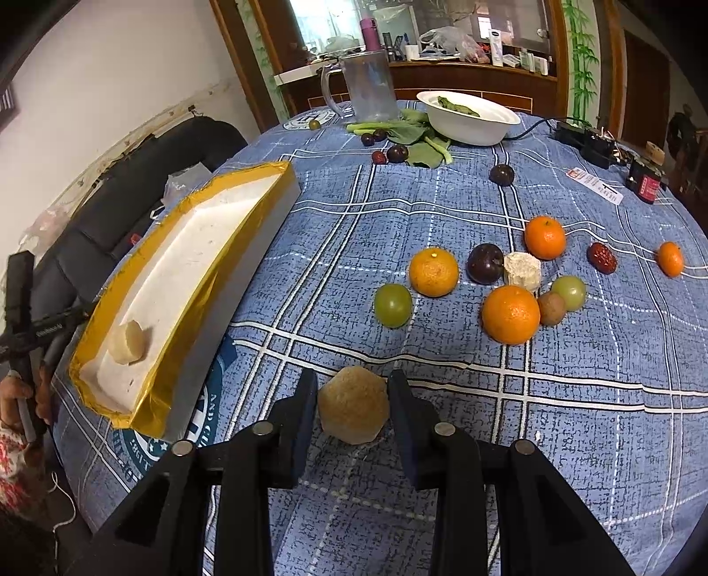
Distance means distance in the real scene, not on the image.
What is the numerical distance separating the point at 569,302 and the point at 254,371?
0.688 ft

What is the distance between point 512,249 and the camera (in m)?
0.185

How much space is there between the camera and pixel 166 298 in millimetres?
239

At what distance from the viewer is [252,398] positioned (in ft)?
0.500

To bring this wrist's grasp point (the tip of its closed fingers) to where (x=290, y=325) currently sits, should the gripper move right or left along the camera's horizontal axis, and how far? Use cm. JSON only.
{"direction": "left", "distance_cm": 4.1}

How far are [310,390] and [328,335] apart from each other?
0.072 metres

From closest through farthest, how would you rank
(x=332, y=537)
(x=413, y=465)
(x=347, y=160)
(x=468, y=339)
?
(x=413, y=465), (x=332, y=537), (x=468, y=339), (x=347, y=160)

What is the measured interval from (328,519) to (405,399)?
8.1 cm

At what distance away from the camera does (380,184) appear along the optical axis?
0.864ft

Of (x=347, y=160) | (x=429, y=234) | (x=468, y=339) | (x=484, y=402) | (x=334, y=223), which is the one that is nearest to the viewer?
(x=484, y=402)

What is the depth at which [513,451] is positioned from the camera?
0.060 metres

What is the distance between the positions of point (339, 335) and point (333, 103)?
432 mm

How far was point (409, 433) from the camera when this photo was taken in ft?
0.242

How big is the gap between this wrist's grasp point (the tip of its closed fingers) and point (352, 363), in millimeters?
27

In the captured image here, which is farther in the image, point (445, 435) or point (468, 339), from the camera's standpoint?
point (468, 339)

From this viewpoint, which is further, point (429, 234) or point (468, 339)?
point (429, 234)

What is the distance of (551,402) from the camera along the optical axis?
11.3cm

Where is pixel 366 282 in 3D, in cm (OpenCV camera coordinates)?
(1.2, -1.7, 19.3)

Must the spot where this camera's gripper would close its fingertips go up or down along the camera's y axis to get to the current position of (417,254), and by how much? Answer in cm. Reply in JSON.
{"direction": "up", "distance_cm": 6.9}

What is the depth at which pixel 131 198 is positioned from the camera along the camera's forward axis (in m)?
0.755

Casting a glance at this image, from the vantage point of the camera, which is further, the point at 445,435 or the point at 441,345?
the point at 441,345

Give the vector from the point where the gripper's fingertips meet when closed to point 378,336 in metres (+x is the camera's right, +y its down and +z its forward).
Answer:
(0.016, -0.017, 0.036)

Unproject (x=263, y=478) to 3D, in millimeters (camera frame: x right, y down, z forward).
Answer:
(-23, 47, 60)

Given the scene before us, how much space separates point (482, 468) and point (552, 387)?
0.097 metres

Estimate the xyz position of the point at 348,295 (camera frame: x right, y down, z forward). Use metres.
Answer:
(-0.001, -0.007, 0.190)

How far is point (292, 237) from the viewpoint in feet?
0.783

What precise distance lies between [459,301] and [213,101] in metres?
1.725
